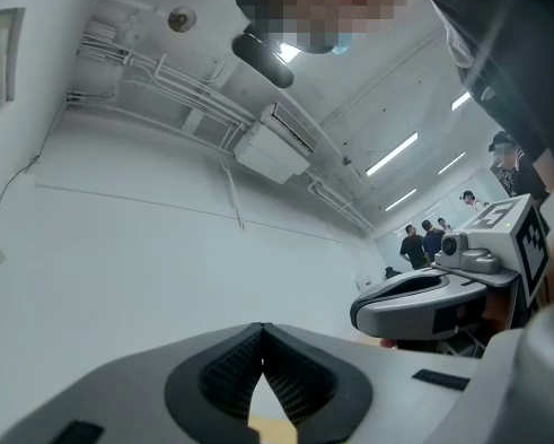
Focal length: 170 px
the spot at (297, 272) distance from viewpoint: 186 cm.
the spot at (291, 155) distance from viewpoint: 218 cm.
the spot at (403, 131) distance from viewpoint: 347 cm.
the spot at (366, 157) distance from viewpoint: 381 cm.
the spot at (289, 228) distance from viewpoint: 233 cm.
